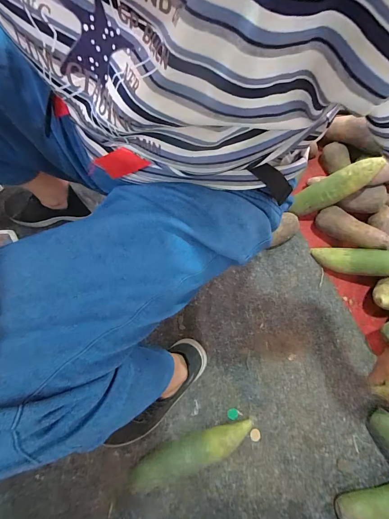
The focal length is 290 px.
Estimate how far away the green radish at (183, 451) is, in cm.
50.6
